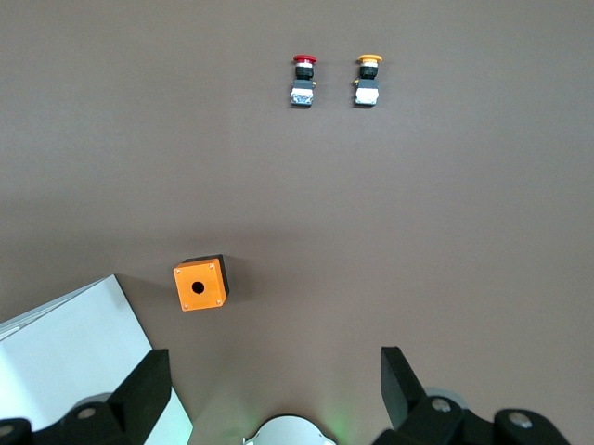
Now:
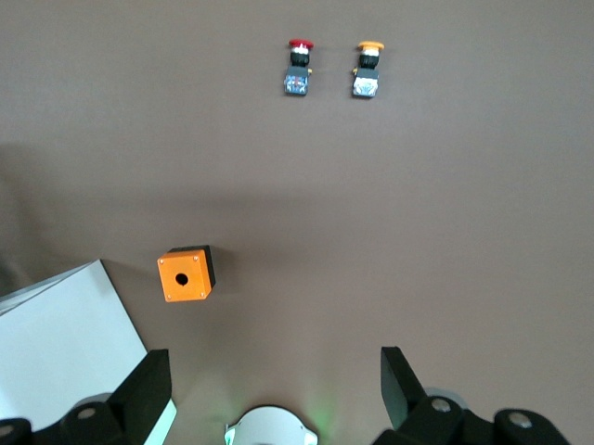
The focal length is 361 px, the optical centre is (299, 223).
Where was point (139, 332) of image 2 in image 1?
[153, 344]
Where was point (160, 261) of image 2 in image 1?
[176, 271]
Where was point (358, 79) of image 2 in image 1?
[360, 89]
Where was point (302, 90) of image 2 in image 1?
[307, 101]
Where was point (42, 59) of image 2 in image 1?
[60, 84]
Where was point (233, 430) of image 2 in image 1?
[251, 443]
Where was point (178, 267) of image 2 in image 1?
[194, 275]
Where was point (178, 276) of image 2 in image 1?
[194, 285]
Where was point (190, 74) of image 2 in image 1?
[201, 91]
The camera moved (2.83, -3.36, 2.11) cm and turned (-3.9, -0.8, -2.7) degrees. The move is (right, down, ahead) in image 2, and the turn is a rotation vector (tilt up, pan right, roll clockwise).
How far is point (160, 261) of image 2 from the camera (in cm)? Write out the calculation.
In image 1: (176, 271)
Lens distortion: small
Corrected for the turn = (176, 271) rotated by (3.9, 0.8, 2.7) degrees = (181, 240)
Disparity in x = 181 - 160 = 21 px
Pixels from centre = 181 - 299 = -118 px
Depth = (focal length × move right - pixels from centre × move ahead) / disparity = (361 × 2.83 - (-118) × 2.11) / 21 = (1021.63 - (-248.98)) / 21 = 1270.61 / 21 = 60.5 cm
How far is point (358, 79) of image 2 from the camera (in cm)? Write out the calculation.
In image 1: (360, 89)
Lens distortion: small
Corrected for the turn = (360, 89) rotated by (3.9, 0.8, 2.7) degrees = (374, 63)
Disparity in x = 374 - 358 = 16 px
Pixels from centre = 374 - 299 = 75 px
Depth = (focal length × move right - pixels from centre × move ahead) / disparity = (361 × 2.83 - 75 × 2.11) / 16 = (1021.63 - 158.25) / 16 = 863.38 / 16 = 54.0 cm
